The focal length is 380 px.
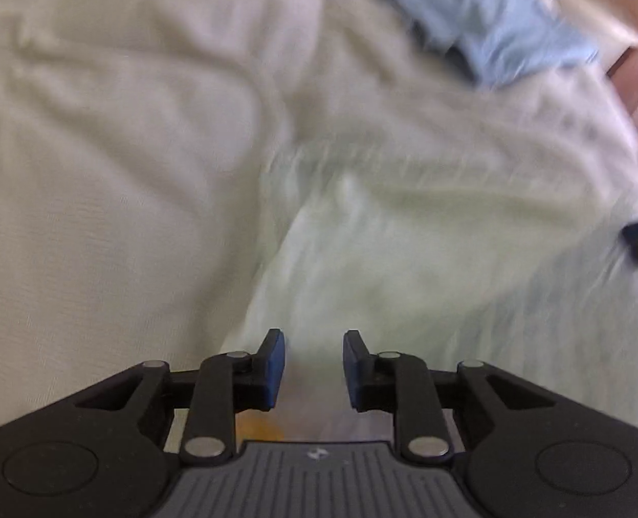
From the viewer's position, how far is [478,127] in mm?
266

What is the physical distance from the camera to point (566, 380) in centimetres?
16.7

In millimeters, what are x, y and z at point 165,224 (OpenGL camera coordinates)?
(-91, 20, -211)

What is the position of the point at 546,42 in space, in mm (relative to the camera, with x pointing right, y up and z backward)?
(260, 245, -324)

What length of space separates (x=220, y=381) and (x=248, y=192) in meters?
0.165

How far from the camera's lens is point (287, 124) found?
0.257 metres

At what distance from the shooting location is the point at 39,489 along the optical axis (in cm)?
4.1

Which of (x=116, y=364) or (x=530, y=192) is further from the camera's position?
(x=530, y=192)

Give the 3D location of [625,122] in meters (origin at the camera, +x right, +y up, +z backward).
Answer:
(0.365, 0.159, -0.320)

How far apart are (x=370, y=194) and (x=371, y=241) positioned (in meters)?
0.033

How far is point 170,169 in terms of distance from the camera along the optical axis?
227 millimetres

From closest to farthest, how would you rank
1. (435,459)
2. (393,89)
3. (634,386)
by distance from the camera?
(435,459) → (634,386) → (393,89)

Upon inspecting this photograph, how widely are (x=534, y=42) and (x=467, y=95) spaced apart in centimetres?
15.0

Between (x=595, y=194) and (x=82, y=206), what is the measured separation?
0.374m

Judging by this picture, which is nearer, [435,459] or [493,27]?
[435,459]

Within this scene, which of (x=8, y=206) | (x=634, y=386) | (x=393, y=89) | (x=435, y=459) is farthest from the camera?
(x=393, y=89)

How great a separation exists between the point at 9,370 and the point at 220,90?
240 millimetres

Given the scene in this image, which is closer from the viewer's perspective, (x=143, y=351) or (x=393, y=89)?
(x=143, y=351)

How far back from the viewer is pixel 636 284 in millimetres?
197

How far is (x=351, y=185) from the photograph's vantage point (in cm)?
22.9

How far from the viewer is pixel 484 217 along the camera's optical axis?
216 millimetres

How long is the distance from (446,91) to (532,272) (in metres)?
0.176

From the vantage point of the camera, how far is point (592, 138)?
28.7 cm
